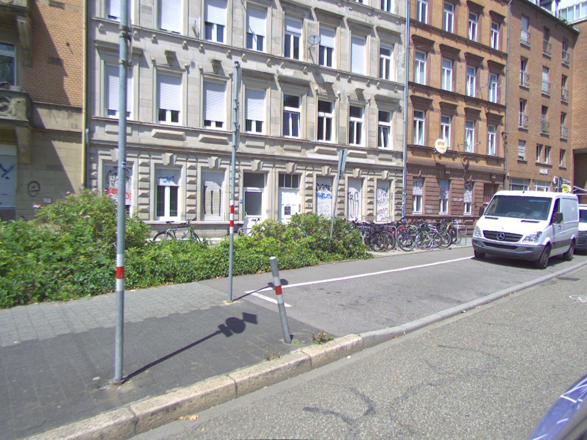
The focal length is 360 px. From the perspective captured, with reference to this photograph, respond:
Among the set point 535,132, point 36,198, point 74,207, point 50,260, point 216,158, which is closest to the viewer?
point 50,260

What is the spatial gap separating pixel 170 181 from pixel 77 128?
3.69m

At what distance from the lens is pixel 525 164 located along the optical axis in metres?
25.5

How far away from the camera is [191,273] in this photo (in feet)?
23.1

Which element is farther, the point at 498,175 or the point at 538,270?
the point at 498,175

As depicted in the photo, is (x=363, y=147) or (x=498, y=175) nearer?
(x=363, y=147)

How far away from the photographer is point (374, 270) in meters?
8.95

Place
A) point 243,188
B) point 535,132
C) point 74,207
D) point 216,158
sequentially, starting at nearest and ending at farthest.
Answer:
point 74,207 → point 216,158 → point 243,188 → point 535,132

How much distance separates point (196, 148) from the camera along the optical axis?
1456cm

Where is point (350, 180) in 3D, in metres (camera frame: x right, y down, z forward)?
(2.86, -1.93, 18.60)

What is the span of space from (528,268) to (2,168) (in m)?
16.9

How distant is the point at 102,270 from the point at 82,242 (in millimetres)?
2797

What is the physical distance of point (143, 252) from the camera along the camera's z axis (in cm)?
715

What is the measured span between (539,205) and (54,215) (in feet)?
46.9

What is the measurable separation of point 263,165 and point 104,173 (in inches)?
253

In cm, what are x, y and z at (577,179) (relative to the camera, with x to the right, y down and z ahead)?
(2388, -326, 3155)

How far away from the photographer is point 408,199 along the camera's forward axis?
66.1ft

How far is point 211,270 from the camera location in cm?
747

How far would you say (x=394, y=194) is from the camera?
19.7m

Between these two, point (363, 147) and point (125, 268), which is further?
point (363, 147)

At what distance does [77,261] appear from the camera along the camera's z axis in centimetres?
604

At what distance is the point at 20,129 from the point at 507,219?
15.5 meters

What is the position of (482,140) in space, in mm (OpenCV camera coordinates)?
(11751, -4744, 23063)
